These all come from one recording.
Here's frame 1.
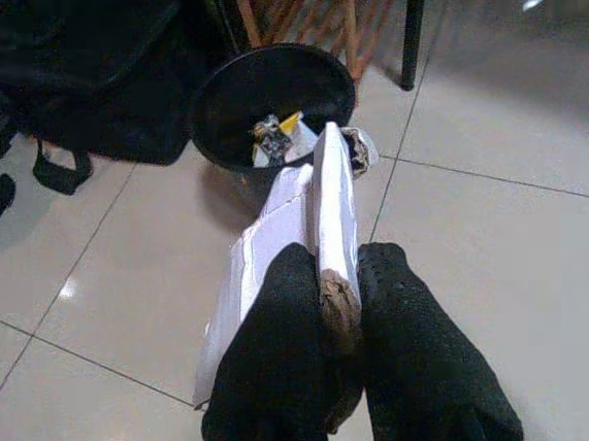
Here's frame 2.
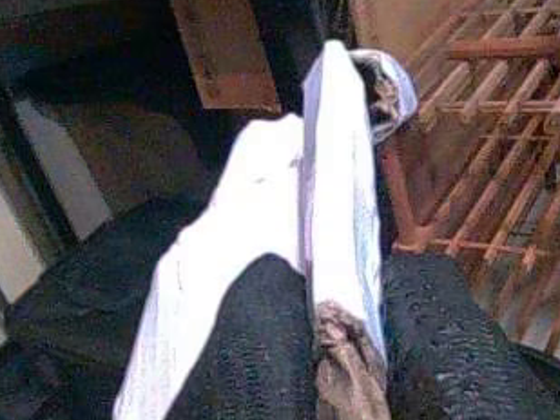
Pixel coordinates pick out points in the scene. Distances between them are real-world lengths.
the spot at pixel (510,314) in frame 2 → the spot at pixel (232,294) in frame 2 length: 106.6 centimeters.
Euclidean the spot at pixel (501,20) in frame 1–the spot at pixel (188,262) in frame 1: 88.9 centimeters.
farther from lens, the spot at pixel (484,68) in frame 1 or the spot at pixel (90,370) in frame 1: The spot at pixel (484,68) in frame 1.
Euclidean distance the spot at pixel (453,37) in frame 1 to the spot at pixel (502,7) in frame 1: 14.5 centimeters.
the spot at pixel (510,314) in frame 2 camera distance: 108.2 centimeters.
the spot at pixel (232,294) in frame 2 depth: 8.4 centimeters.
